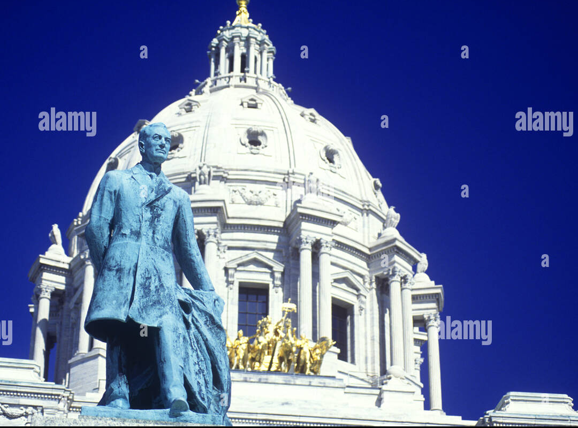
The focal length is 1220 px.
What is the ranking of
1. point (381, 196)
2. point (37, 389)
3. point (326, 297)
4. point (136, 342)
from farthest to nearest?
point (381, 196) > point (326, 297) > point (37, 389) > point (136, 342)

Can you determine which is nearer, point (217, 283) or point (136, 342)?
point (136, 342)

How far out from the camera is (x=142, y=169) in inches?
530

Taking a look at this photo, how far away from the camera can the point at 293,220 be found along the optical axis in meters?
67.4

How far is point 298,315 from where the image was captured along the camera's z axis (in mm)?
64488

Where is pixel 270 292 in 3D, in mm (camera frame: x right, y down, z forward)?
(-1022, 4373, 67323)

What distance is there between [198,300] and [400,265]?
58049 mm

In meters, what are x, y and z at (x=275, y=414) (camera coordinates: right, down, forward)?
(-0.49, 7.15, 43.34)

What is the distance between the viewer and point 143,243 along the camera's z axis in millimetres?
12747

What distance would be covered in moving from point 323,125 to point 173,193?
66654mm

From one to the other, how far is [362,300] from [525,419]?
29.4 meters

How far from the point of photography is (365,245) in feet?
236

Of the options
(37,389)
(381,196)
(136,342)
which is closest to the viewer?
(136,342)

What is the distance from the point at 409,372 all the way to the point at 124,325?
54.8 meters

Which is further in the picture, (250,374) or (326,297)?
(326,297)

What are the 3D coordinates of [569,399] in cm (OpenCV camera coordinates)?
(991, 658, 4283)

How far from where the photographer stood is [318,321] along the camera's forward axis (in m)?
64.0

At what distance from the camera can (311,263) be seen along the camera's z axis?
6723 centimetres

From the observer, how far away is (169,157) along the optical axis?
7198 cm

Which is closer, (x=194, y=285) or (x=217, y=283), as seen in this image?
(x=194, y=285)

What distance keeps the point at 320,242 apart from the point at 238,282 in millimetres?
5100

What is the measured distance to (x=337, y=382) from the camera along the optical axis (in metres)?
48.9

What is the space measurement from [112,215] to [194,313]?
136 cm
